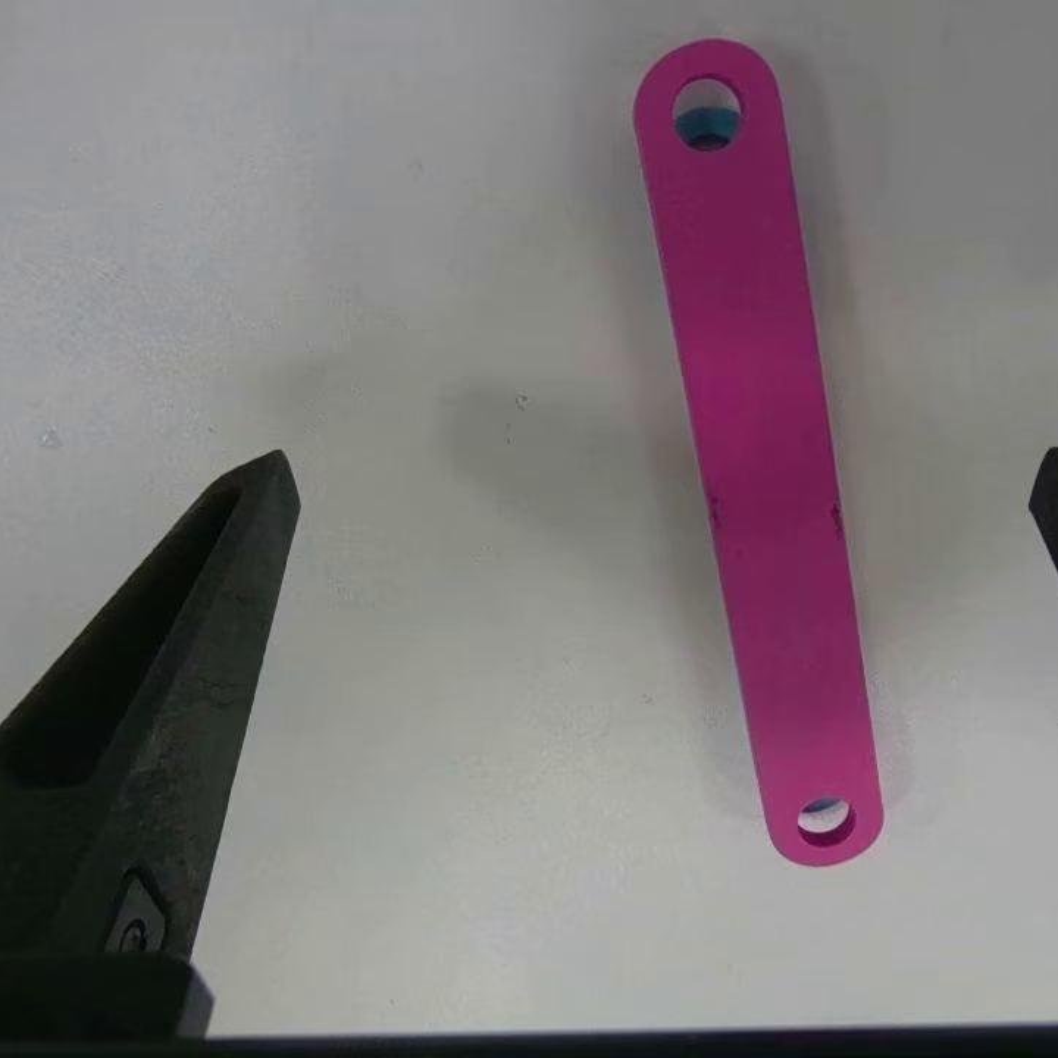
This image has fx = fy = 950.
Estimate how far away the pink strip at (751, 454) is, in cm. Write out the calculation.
True size ≈ 2.0 cm
Edge pixels: (699, 464), (832, 441)
Size in pixels = √((832 - 699)² + (464 - 441)²) = 135 px
Depth = focal length · true size / size in pixels = 950 · 2.0 / 135 = 14.1 cm
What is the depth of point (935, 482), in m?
0.15
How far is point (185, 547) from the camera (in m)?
0.10
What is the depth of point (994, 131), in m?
0.14
